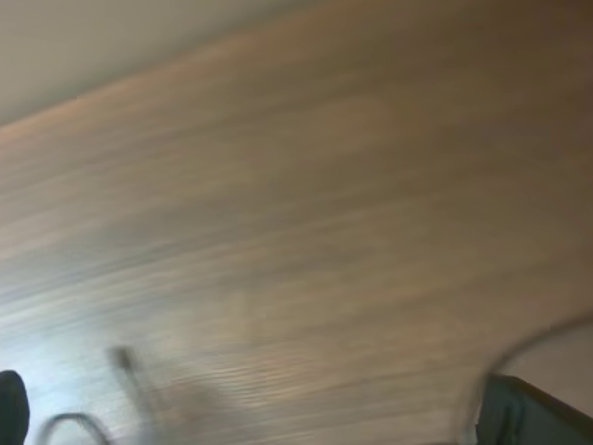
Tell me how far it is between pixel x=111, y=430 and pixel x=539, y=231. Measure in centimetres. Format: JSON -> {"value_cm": 40}
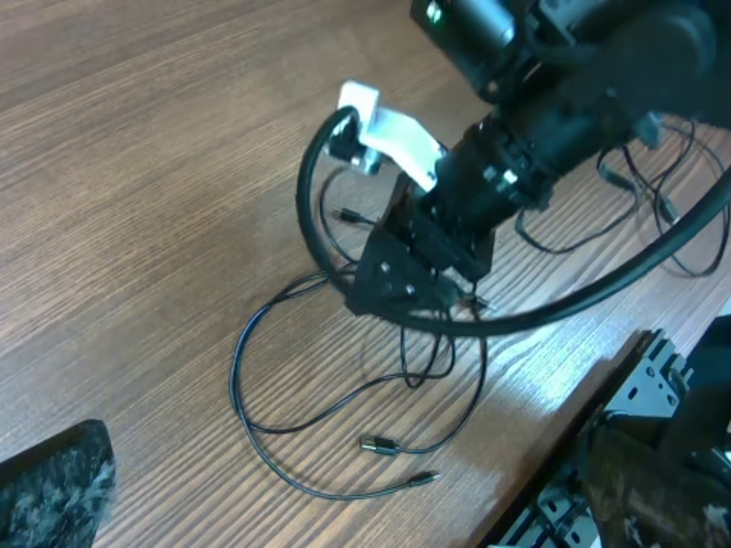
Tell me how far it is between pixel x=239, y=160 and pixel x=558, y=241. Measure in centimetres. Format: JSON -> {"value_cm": 34}
